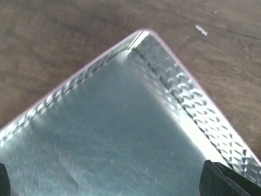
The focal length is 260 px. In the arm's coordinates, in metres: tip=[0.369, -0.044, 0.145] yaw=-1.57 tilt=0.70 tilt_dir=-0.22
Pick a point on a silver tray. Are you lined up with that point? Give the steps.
Silver tray: pixel (114, 122)
Where the gripper would land if lowered vertically: (78, 161)
Error right in the image ≈ 0.032 m
Error up in the image ≈ 0.034 m
Image right, in the arm's axes = (cos(yaw), sin(yaw)) = (cos(-1.57), sin(-1.57)) = (0.001, -1.000)
Image up, in the arm's axes = (-sin(yaw), cos(yaw)) = (1.000, 0.001)
Move = error right × image right + error up × image up = 0.032 × (0.001, -1.000) + 0.034 × (1.000, 0.001) = (0.034, -0.032) m
Target = tip + move = (0.369, -0.044) + (0.034, -0.032) = (0.403, -0.076) m
Length of the move = √(0.034² + (-0.032)²) = 0.047 m
Lined up (within 0.02 m)? 0.047 ≥ 0.02, so no
